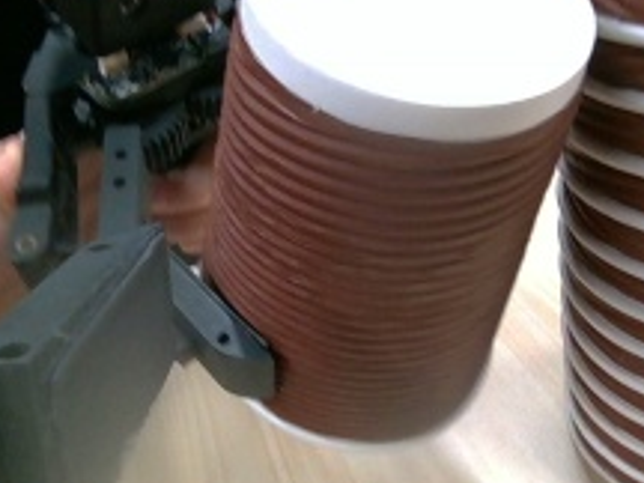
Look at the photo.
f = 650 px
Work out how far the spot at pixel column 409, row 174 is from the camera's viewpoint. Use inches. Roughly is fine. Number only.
4

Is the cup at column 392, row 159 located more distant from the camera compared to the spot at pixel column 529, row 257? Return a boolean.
false

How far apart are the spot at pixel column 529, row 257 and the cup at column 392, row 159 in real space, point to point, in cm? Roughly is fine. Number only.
23

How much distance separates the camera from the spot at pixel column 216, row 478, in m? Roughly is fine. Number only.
0.26

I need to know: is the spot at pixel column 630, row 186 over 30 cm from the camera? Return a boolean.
false

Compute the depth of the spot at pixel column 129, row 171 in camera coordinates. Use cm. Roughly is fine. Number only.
17

